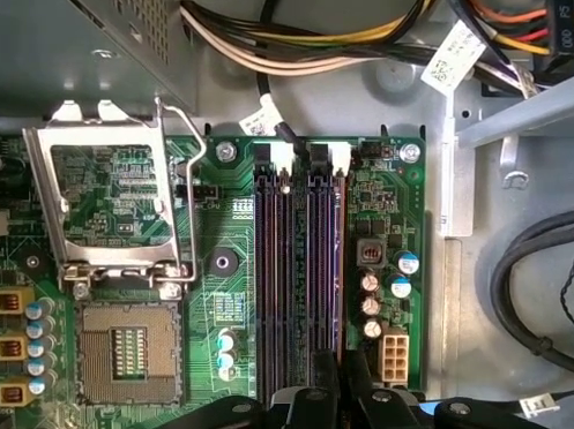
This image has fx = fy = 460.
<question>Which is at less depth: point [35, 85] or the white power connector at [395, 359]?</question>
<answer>Point [35, 85]</answer>
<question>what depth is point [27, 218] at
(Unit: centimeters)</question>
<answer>18.2 centimeters</answer>
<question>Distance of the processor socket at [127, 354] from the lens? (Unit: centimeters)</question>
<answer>18.1 centimeters</answer>
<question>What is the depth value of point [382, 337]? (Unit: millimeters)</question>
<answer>170 millimeters</answer>
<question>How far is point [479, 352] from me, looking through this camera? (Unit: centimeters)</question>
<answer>19.4 centimeters</answer>
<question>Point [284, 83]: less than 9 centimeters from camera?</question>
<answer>No</answer>
